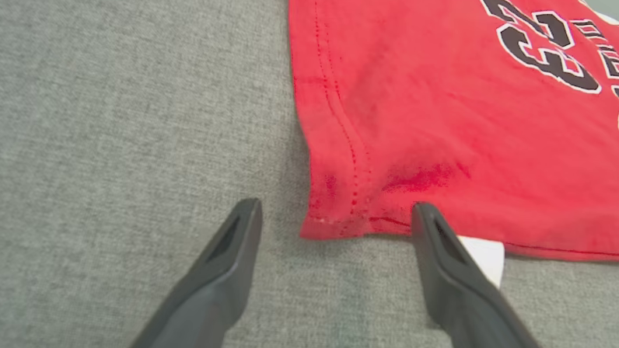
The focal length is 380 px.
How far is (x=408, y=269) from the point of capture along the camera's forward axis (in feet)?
0.414

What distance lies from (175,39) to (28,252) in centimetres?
8.6

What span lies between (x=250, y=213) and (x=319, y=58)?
84mm

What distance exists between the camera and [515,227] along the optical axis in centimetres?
14.1

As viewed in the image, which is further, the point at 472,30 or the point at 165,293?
the point at 472,30

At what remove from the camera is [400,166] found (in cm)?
12.5

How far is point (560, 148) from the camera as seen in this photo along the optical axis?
0.185 m

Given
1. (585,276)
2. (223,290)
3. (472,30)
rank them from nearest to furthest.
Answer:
(223,290), (585,276), (472,30)

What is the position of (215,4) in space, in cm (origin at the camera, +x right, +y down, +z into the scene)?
(-3.8, -6.9, 15.8)

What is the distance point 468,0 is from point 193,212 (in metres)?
0.224

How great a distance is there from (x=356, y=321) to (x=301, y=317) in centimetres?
1.7

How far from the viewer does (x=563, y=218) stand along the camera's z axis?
0.152m

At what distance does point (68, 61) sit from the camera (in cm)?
12.1

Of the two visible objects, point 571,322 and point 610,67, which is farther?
point 610,67

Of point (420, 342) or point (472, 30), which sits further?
point (472, 30)

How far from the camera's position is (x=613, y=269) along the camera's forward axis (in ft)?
0.523

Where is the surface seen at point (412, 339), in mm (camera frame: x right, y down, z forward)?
(32, 52, 115)

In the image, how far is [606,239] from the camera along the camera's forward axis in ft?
0.519

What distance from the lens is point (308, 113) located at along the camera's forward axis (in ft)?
0.444

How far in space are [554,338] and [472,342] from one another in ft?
0.304

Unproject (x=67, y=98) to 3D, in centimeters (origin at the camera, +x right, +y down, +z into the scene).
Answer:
(-7.1, -2.2, 11.5)

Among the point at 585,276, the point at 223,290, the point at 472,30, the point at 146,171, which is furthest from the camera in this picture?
the point at 472,30

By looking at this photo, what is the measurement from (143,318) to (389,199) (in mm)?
79
